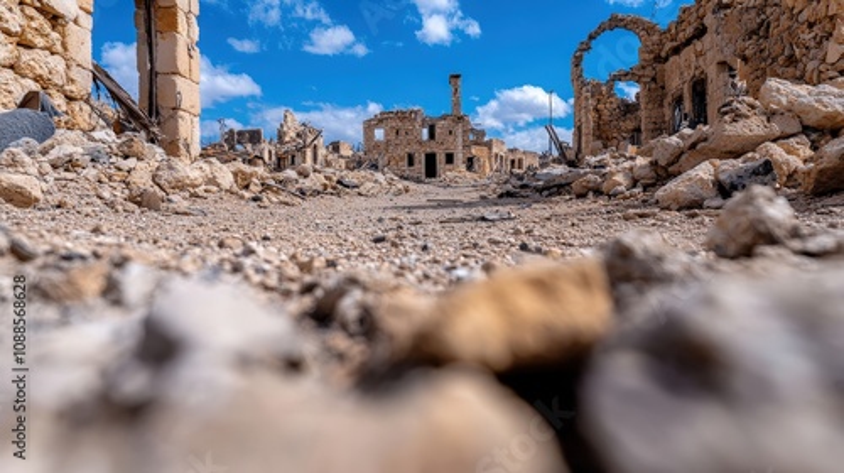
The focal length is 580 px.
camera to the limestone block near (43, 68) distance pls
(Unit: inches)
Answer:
178.0
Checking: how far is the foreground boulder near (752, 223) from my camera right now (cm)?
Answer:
157.1
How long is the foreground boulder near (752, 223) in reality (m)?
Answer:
0.252
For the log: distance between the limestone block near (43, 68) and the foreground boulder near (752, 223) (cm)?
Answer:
501.0
